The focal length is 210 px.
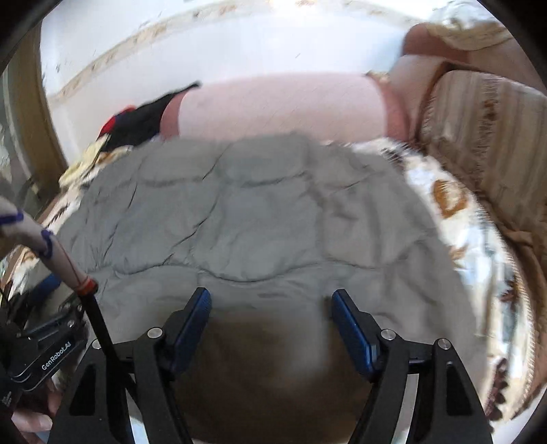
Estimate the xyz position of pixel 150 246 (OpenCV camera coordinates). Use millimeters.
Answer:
(-88, 7, 136)

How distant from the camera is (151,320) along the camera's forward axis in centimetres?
10.6

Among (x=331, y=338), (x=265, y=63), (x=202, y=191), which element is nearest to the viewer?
(x=331, y=338)

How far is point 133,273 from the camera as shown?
124 millimetres

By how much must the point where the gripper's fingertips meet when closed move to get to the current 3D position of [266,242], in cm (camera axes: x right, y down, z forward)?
(-0.4, -3.2, 0.6)

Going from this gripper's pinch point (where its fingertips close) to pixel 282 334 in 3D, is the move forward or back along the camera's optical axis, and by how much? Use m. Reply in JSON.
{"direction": "back", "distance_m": 0.025}

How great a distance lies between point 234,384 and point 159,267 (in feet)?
0.291

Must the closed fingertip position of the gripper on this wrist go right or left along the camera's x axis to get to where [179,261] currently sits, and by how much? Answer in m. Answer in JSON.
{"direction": "left", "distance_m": 0.062}

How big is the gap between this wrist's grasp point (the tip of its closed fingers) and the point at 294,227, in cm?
4.7

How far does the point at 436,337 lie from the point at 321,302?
8.3 cm

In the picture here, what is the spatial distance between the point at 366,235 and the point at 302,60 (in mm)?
819

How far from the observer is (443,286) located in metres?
0.108

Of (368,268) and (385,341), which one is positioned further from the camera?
(368,268)

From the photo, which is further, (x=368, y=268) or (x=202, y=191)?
(x=202, y=191)

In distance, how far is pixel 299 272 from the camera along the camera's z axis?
12.4cm

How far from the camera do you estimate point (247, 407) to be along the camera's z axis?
81 millimetres

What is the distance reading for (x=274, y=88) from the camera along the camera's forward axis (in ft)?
1.619

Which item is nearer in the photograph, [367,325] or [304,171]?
[367,325]

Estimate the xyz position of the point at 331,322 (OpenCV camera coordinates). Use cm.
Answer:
(3.4, 4.8, 10.7)

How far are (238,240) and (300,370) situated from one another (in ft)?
0.290

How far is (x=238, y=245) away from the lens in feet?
0.444

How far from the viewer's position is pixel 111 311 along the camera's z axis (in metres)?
0.108

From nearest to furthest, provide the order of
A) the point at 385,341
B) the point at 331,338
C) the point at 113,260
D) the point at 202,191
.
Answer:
the point at 385,341 < the point at 331,338 < the point at 113,260 < the point at 202,191

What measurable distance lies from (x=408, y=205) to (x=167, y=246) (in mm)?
209

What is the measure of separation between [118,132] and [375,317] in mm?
969

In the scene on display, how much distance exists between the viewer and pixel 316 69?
61.8cm

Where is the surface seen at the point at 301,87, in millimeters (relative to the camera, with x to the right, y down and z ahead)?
(89, -427, 488)
